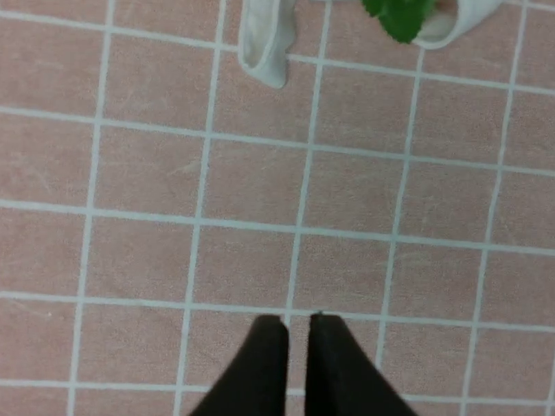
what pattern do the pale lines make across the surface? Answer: they make a grid of squarish shapes, like tile grout lines.
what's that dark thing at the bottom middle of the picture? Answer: it looks like the two dark fingers of the gripper, out of focus.
How far would I have to move to get from the point at column 95, row 404 to the point near column 264, row 34 in a straight line? Roughly is fine. Answer: around 18 centimetres
What's the distance from my viewpoint to the point at column 150, row 230? Roughly is fine. Answer: around 28 centimetres
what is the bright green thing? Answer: it looks like a leaf or a bit of leafy greenery, only partly in view.
How far is the point near column 264, row 34 from where the picture was taken? Roughly is fine. Answer: around 27 centimetres
So is the point at column 406, row 384 further from the camera than 22 centimetres, would you say? Write 1 for yes and 0 for no. Answer: 1
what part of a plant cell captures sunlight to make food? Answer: the chloroplast
